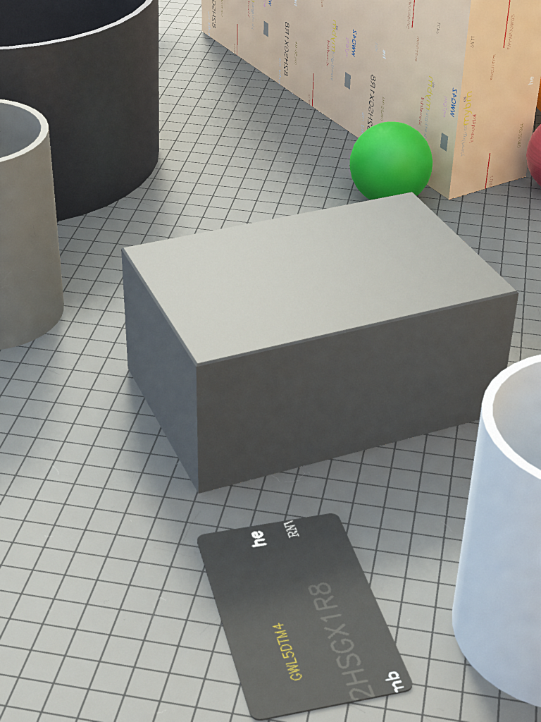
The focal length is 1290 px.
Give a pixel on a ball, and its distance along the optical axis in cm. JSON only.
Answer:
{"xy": [390, 161], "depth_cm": 64.9}

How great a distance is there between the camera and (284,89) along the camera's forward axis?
0.796 metres

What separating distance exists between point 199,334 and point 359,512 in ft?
0.295

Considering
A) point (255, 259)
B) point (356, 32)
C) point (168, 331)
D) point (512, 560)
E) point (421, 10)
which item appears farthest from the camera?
point (356, 32)

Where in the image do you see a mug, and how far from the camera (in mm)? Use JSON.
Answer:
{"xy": [27, 228], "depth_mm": 541}

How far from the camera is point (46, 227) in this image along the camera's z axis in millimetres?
553

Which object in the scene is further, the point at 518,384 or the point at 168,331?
the point at 168,331

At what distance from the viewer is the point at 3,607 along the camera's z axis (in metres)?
0.442

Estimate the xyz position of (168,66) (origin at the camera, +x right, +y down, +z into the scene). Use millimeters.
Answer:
(-65, -186, 821)

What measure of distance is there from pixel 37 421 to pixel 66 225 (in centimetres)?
16.0

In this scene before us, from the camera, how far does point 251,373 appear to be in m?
0.468

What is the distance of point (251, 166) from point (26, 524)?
0.299m

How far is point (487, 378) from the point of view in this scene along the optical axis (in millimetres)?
519

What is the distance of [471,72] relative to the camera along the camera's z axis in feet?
2.115

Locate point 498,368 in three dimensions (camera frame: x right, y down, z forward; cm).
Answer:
(9.1, 0.3, 51.8)

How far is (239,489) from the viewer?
1.621ft

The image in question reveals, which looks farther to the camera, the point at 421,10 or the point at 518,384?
the point at 421,10

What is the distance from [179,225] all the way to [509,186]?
0.596 feet

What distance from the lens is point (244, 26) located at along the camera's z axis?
81.7cm
